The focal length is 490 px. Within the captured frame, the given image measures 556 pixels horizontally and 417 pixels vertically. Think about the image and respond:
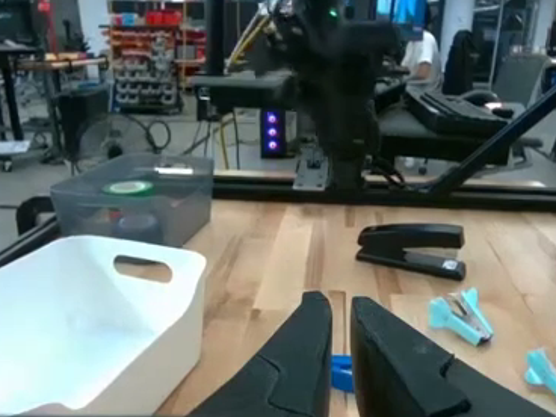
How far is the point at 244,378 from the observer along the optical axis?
2.69 inches

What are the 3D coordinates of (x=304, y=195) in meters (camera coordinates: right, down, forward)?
(0.041, -0.019, 0.746)

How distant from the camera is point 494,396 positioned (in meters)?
0.061

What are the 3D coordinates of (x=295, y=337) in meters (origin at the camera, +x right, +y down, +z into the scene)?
(0.003, 0.022, 0.082)

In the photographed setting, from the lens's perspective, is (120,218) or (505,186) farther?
(505,186)

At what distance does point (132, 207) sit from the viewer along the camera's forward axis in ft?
1.778

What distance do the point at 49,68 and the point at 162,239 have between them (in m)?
3.116

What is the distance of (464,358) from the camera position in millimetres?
396

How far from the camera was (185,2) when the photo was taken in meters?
3.765

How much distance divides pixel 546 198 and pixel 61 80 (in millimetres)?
3516

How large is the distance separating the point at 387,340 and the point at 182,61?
13.251 ft

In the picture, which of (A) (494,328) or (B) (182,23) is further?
(B) (182,23)

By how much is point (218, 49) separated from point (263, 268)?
1.979 ft

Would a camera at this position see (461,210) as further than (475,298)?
Yes

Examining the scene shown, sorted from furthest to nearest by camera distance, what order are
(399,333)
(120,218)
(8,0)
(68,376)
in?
(8,0), (120,218), (68,376), (399,333)

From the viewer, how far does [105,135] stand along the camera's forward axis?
3341 millimetres

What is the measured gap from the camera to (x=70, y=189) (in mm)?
575

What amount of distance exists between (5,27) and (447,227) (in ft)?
10.763

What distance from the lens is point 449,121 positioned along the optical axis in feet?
2.505

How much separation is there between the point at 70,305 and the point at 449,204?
1.791ft

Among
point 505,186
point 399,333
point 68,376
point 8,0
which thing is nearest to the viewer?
point 399,333

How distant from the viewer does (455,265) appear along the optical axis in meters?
0.538

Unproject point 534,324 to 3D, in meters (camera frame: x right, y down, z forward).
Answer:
(0.239, 0.108, 0.441)
